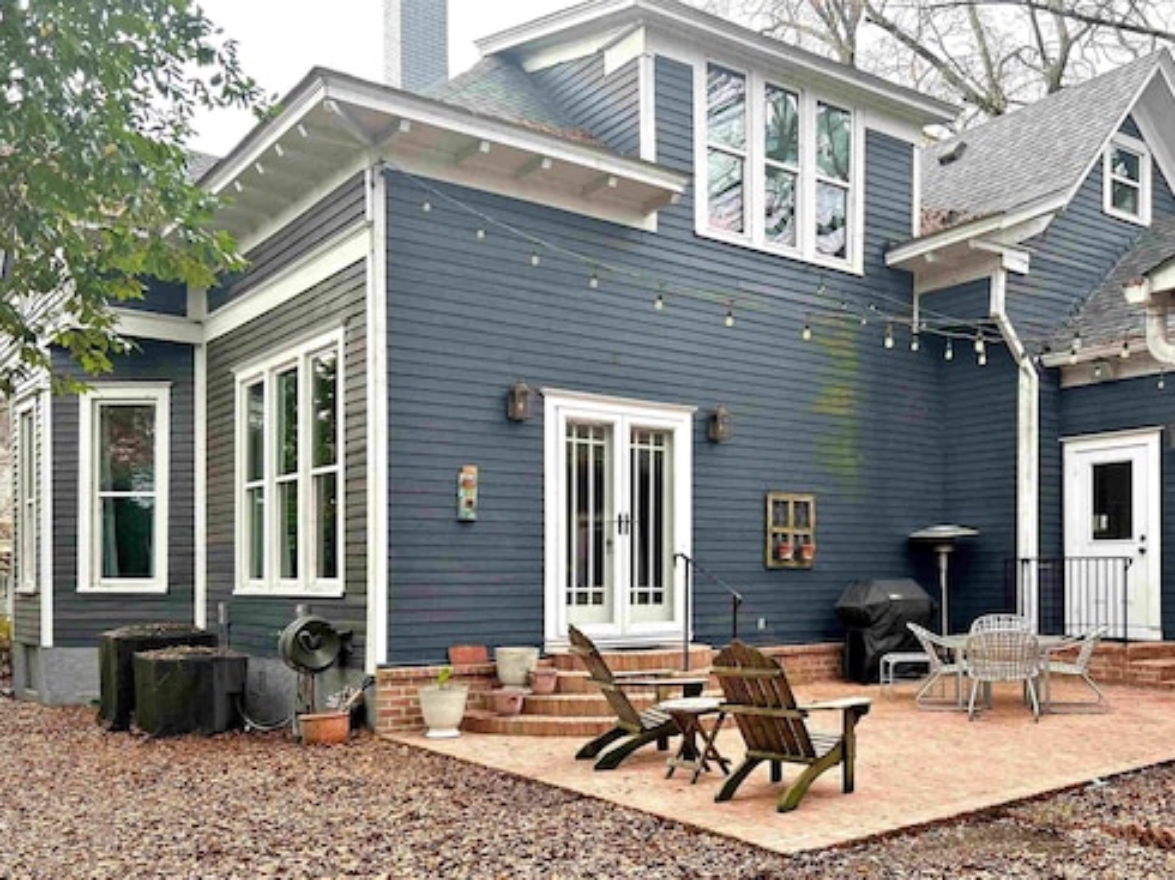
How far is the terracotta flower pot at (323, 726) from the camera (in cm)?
792.6
